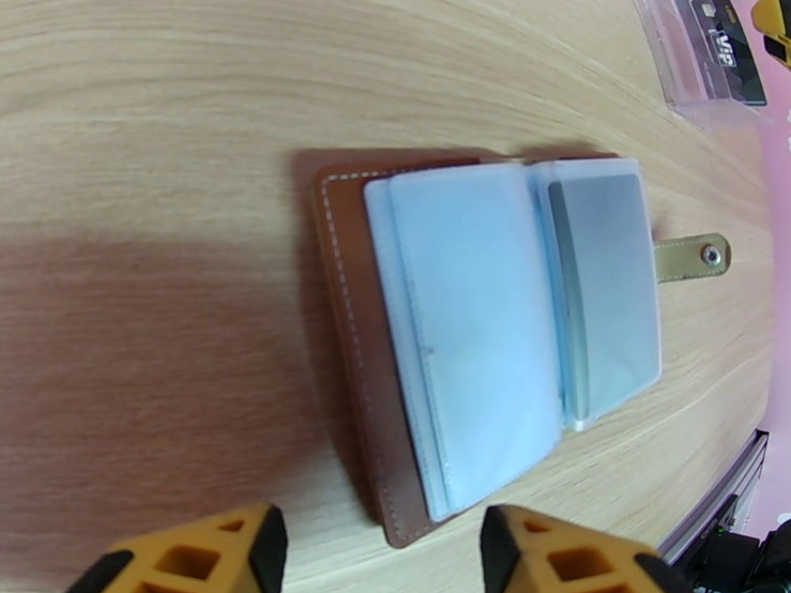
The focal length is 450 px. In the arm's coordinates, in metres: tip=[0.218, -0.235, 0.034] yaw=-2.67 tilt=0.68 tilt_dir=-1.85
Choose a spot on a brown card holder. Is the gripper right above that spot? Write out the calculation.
Brown card holder: at (489, 333)
Spot straight below the gripper: (330, 481)
Error right in the picture ≈ 0.041 m
Error up in the picture ≈ 0.039 m
Picture right, in the arm's axes = (cos(yaw), sin(yaw)) = (cos(-2.67), sin(-2.67)) = (-0.891, -0.454)
Picture up, in the arm's axes = (-sin(yaw), cos(yaw)) = (0.454, -0.891)
Move = error right × picture right + error up × picture up = 0.041 × (-0.891, -0.454) + 0.039 × (0.454, -0.891) = (-0.019, -0.053) m
Target = tip + move = (0.218, -0.235) + (-0.019, -0.053) = (0.199, -0.288) m
Length of the move = √((-0.019)² + (-0.053)²) = 0.056 m
Lined up (within 0.02 m)? 0.056 ≥ 0.02, so no
